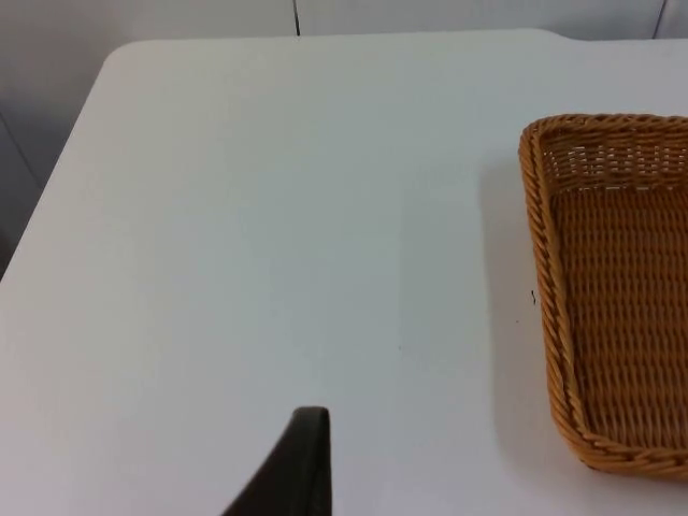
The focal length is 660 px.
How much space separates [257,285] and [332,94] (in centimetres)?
25.6

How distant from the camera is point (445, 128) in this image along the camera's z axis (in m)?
0.63

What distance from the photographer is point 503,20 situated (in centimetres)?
72.4

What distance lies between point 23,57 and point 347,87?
0.38 meters

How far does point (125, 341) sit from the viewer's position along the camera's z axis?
1.582 ft

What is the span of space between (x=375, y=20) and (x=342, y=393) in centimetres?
45.2

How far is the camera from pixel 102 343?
481 millimetres

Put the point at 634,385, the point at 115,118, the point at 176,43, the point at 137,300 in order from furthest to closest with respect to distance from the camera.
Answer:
the point at 176,43 > the point at 115,118 > the point at 137,300 > the point at 634,385

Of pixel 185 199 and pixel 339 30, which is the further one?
pixel 339 30

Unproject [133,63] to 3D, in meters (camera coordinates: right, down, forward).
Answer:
(-0.233, -0.224, 0.723)

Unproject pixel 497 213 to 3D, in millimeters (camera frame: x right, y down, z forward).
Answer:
(125, -47, 553)

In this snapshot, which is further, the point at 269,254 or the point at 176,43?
the point at 176,43

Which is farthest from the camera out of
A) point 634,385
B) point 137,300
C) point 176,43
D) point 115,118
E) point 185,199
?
point 176,43

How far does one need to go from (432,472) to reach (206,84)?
18.55 inches

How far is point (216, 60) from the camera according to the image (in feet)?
2.37

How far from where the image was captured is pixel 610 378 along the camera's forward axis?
43.6cm

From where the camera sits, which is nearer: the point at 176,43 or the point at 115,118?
the point at 115,118

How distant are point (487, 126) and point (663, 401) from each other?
0.31 metres

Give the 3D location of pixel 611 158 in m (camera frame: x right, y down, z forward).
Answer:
(0.213, -0.090, 0.539)

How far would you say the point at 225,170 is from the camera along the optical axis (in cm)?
60.2

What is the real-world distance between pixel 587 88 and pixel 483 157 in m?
0.15

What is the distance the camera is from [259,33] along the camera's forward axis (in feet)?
2.42

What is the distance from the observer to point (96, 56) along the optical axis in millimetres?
753
